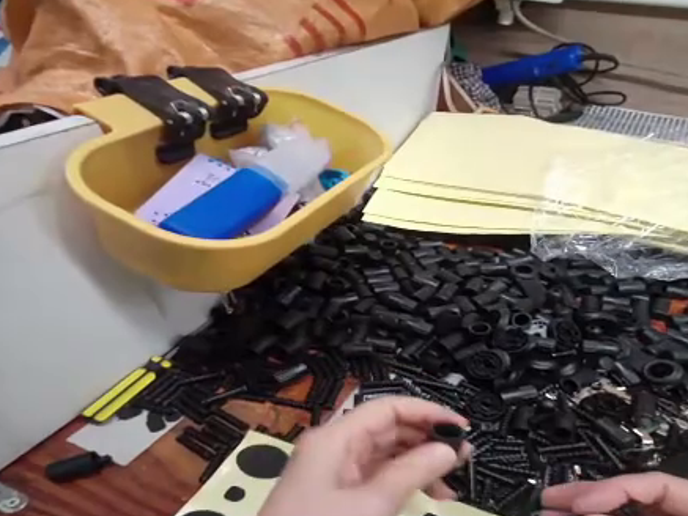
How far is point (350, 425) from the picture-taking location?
0.712 ft

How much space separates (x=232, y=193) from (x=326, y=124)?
0.513 feet

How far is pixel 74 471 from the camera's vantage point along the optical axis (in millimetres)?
342

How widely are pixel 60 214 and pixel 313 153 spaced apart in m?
0.178

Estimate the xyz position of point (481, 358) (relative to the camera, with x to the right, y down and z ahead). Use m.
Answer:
(0.111, 0.108, 0.383)

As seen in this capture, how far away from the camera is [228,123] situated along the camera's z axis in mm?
396

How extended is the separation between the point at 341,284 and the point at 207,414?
21.1 centimetres

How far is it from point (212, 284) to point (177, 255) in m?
0.042

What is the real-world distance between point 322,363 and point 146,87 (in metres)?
0.290

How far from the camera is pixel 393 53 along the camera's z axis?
0.628m

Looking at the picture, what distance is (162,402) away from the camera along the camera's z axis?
1.329ft

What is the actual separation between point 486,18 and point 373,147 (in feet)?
1.949

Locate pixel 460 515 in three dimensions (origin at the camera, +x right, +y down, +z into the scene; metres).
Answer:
(0.072, 0.216, 0.281)

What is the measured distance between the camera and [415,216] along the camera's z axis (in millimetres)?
619

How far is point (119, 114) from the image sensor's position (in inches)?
12.97

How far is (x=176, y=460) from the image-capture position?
35.6cm

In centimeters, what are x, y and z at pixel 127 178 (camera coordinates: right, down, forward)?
(-13.3, -6.3, 35.1)

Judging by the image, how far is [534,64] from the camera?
0.741 m
